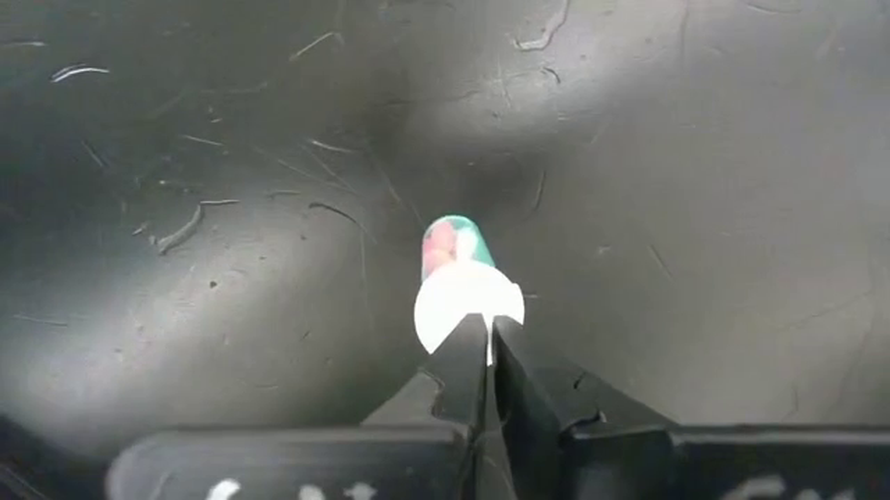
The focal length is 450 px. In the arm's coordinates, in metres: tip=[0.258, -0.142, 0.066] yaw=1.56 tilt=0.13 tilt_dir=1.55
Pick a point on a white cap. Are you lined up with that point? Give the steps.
White cap: at (448, 300)
Spot straight below the gripper: (453, 244)
Error right in the picture ≈ -0.010 m
Error up in the picture ≈ 0.006 m (measured parallel to the ground, though from here the point appears below the landing spot)
Picture right, in the arm's axes = (cos(yaw), sin(yaw)) = (cos(1.56), sin(1.56)) = (0.011, 1.000)
Picture up, in the arm's axes = (-sin(yaw), cos(yaw)) = (-1.000, 0.011)
Move = error right × picture right + error up × picture up = -0.010 × (0.011, 1.000) + 0.006 × (-1.000, 0.011) = (-0.006, -0.010) m
Goal = tip + move = (0.258, -0.142) + (-0.006, -0.010) = (0.252, -0.152) m
Distance to move = √((-0.006)² + (-0.010)²) = 0.012 m
Lined up (within 0.02 m)? 0.012 < 0.02, so yes
